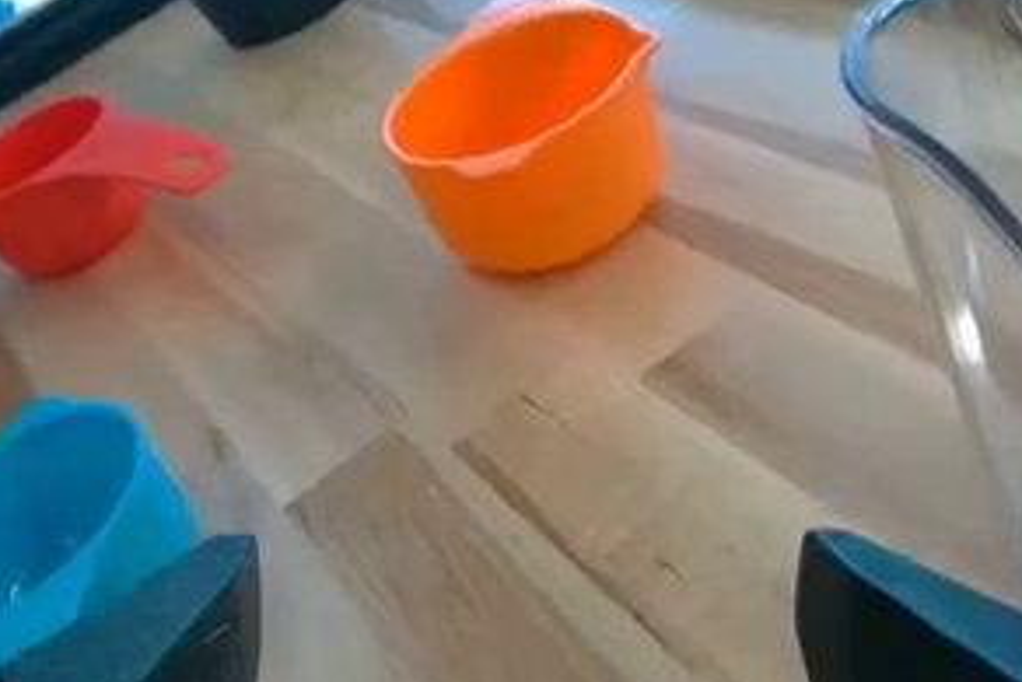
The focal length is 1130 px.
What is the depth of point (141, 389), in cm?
38.3
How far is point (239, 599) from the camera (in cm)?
9.4
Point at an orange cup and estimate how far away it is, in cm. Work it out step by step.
Location: (579, 166)
Edge pixels: (442, 234), (645, 31)
Size in the image = sqrt((645 - 442)**2 + (234 - 31)**2) = 287 px
True size ~ 8.2 cm
Depth = focal length * true size / size in the image = 1130 * 8.2 / 287 = 32.3 cm
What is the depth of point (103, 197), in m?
0.453
